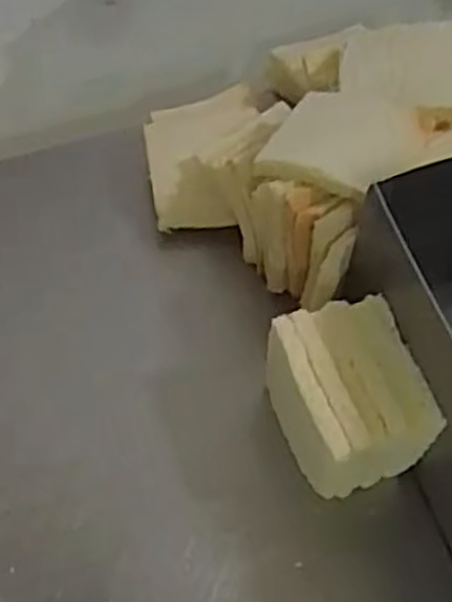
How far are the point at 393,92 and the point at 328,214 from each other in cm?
13.4

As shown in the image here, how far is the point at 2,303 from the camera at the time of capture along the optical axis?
1.995 ft

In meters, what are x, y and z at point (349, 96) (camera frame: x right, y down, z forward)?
(0.087, -0.144, 0.591)

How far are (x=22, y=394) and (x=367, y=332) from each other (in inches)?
9.99

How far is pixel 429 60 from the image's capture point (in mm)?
616

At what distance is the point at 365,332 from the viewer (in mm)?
493

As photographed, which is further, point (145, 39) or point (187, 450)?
point (145, 39)

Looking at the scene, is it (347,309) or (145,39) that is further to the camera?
(145,39)

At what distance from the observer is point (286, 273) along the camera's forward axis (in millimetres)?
582

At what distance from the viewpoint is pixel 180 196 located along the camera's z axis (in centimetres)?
61.9

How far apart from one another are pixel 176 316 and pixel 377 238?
157 millimetres

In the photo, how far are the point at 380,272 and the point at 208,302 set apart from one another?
12.8cm

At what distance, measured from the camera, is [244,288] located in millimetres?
616

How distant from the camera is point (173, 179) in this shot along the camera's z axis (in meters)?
0.622

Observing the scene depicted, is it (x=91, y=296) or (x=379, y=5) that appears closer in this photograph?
(x=91, y=296)

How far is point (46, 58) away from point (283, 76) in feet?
0.776

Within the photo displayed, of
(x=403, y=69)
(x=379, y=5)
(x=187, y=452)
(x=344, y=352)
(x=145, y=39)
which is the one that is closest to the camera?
(x=344, y=352)

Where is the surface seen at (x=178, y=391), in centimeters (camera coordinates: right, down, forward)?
(-3.5, 6.6, 58.2)

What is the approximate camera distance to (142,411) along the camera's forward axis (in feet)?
1.874

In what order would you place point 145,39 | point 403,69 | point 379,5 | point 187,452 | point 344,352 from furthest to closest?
point 379,5 > point 145,39 > point 403,69 > point 187,452 > point 344,352

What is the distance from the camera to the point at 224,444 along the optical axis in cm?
55.2

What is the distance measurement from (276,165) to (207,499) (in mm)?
227

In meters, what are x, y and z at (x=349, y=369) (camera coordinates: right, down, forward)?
(0.074, 0.041, 0.483)
